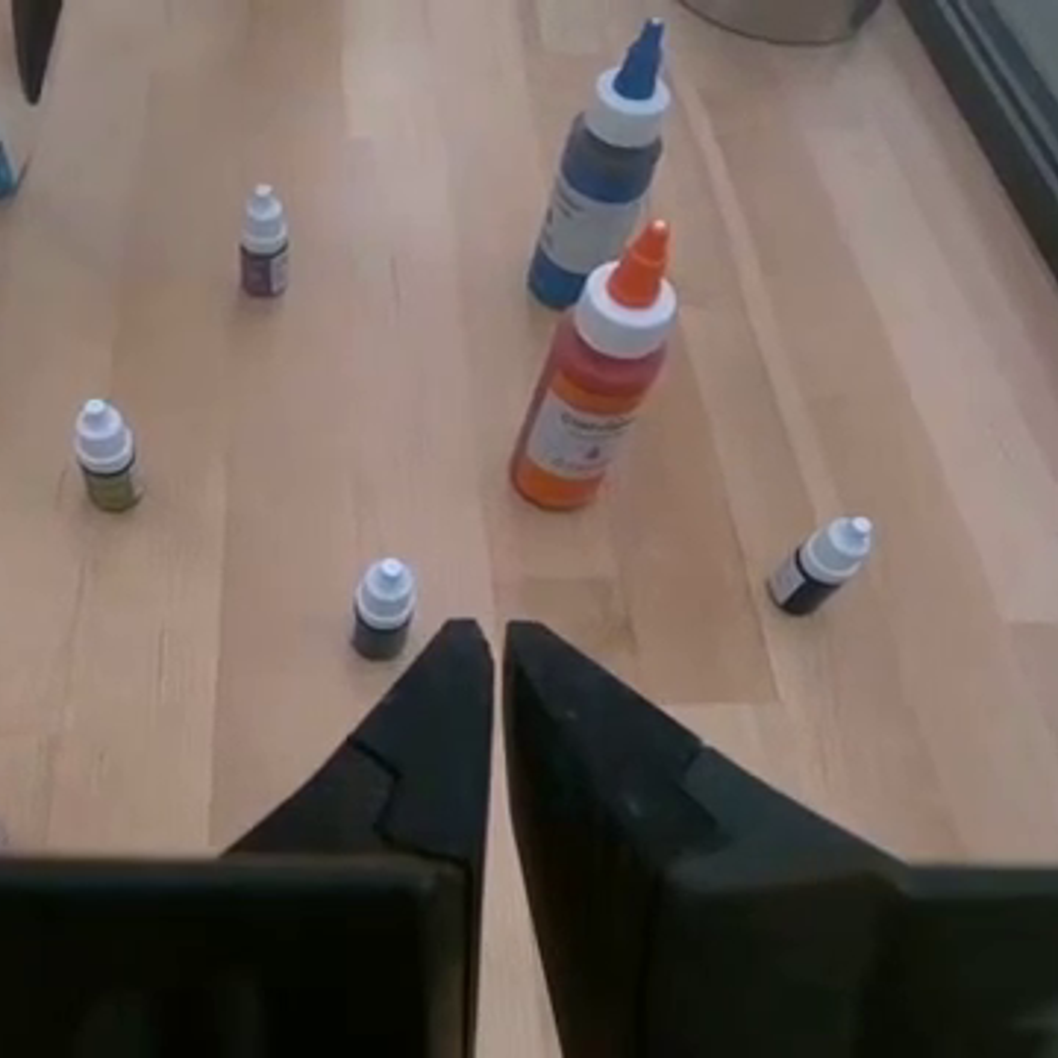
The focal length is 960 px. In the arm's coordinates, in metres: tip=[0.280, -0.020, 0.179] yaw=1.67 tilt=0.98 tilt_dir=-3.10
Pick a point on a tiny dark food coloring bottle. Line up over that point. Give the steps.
Tiny dark food coloring bottle: at (821, 562)
Where the gripper would land: (366, 988)
Offset right in the picture ≈ 0.146 m
Offset up in the picture ≈ 0.126 m
Picture right, in the arm's axes = (cos(yaw), sin(yaw)) = (cos(1.67), sin(1.67)) = (-0.099, 0.995)
Picture up, in the arm's axes = (-sin(yaw), cos(yaw)) = (-0.995, -0.099)
Move = offset right · picture right + offset up · picture up = 0.146 · (-0.099, 0.995) + 0.126 · (-0.995, -0.099) = (-0.140, 0.133) m
New position = tip + move = (0.280, -0.020) + (-0.140, 0.133) = (0.140, 0.113) m
Distance to move = √((-0.140)² + 0.133²) = 0.193 m
Lined up to begin with (within 0.02 m)? 0.193 ≥ 0.02, so no
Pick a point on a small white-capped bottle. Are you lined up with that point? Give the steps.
Small white-capped bottle: at (104, 436)
Where the gripper would land: (366, 988)
Offset right in the picture ≈ -0.090 m
Offset up in the picture ≈ 0.152 m
Picture right, in the arm's axes = (cos(yaw), sin(yaw)) = (cos(1.67), sin(1.67)) = (-0.099, 0.995)
Picture up, in the arm's axes = (-sin(yaw), cos(yaw)) = (-0.995, -0.099)
Move = offset right · picture right + offset up · picture up = -0.090 · (-0.099, 0.995) + 0.152 · (-0.995, -0.099) = (-0.142, -0.105) m
New position = tip + move = (0.280, -0.020) + (-0.142, -0.105) = (0.138, -0.125) m
Distance to move = √((-0.142)² + (-0.105)²) = 0.177 m
Lined up (within 0.02 m)? 0.177 ≥ 0.02, so no
